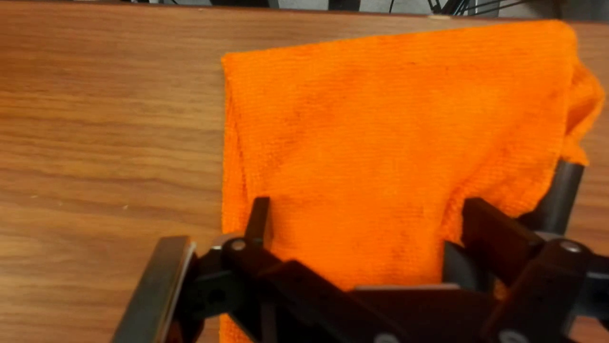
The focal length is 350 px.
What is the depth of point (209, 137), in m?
0.17
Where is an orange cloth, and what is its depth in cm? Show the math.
Position in the image: (387, 125)
Opposite edges: (223, 176), (578, 143)
Size in pixels = sqrt((578 - 223)^2 + (176 - 143)^2) = 357 px
Actual size: about 16.2 cm
Depth = focal length * actual size / size in pixels = 350 * 16.2 / 357 = 15.9 cm
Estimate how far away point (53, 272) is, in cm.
17.2
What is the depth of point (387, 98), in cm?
16.5
